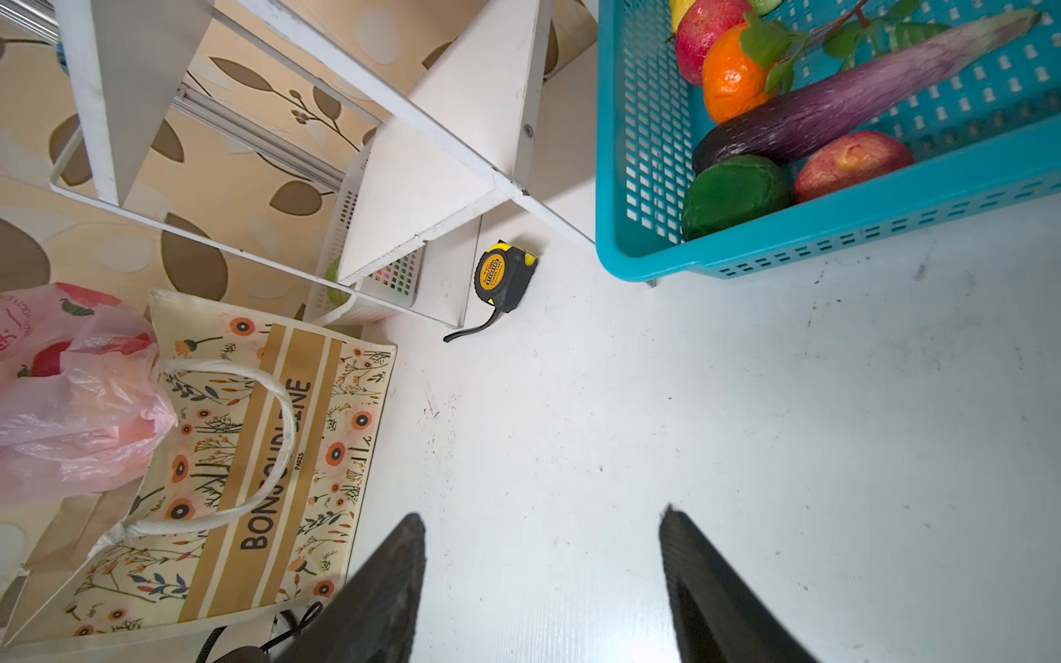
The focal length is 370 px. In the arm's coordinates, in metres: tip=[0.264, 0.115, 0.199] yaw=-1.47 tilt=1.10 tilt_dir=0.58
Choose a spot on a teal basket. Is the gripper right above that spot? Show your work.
Teal basket: pixel (978, 127)
Going straight down, the gripper lands at: (753, 520)
Gap right in the picture ≈ 0.157 m
Gap up in the picture ≈ 0.179 m
Picture right, in the arm's axes = (cos(yaw), sin(yaw)) = (cos(-1.47), sin(-1.47)) = (0.101, -0.995)
Picture up, in the arm's axes = (-sin(yaw), cos(yaw)) = (0.995, 0.101)
Move = gap right * picture right + gap up * picture up = 0.157 * (0.101, -0.995) + 0.179 * (0.995, 0.101) = (0.194, -0.138) m
Goal = tip + move = (0.264, 0.115) + (0.194, -0.138) = (0.458, -0.023) m
Length of the move = sqrt(0.194^2 + (-0.138)^2) = 0.238 m
Lined up (within 0.02 m)? 0.238 >= 0.02, so no
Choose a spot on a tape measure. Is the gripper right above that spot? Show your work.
Tape measure: pixel (506, 266)
Going straight down, the gripper lands at: (753, 520)
Gap right in the picture ≈ -0.191 m
Gap up in the picture ≈ 0.239 m
Picture right, in the arm's axes = (cos(yaw), sin(yaw)) = (cos(-1.47), sin(-1.47)) = (0.101, -0.995)
Picture up, in the arm's axes = (-sin(yaw), cos(yaw)) = (0.995, 0.101)
Move = gap right * picture right + gap up * picture up = -0.191 * (0.101, -0.995) + 0.239 * (0.995, 0.101) = (0.219, 0.214) m
Goal = tip + move = (0.264, 0.115) + (0.219, 0.214) = (0.483, 0.329) m
Length of the move = sqrt(0.219^2 + 0.214^2) = 0.306 m
Lined up (within 0.02 m)? 0.306 >= 0.02, so no
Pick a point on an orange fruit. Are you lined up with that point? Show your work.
Orange fruit: pixel (735, 79)
Going straight down, the gripper lands at: (753, 520)
Gap right in the picture ≈ 0.064 m, after correcting for the viewing angle (in raw pixels, the point is left of the landing spot)
Gap up in the picture ≈ 0.253 m
Picture right, in the arm's axes = (cos(yaw), sin(yaw)) = (cos(-1.47), sin(-1.47)) = (0.101, -0.995)
Picture up, in the arm's axes = (-sin(yaw), cos(yaw)) = (0.995, 0.101)
Move = gap right * picture right + gap up * picture up = 0.064 * (0.101, -0.995) + 0.253 * (0.995, 0.101) = (0.258, -0.038) m
Goal = tip + move = (0.264, 0.115) + (0.258, -0.038) = (0.522, 0.077) m
Length of the move = sqrt(0.258^2 + (-0.038)^2) = 0.261 m
Lined up (within 0.02 m)? 0.261 >= 0.02, so no
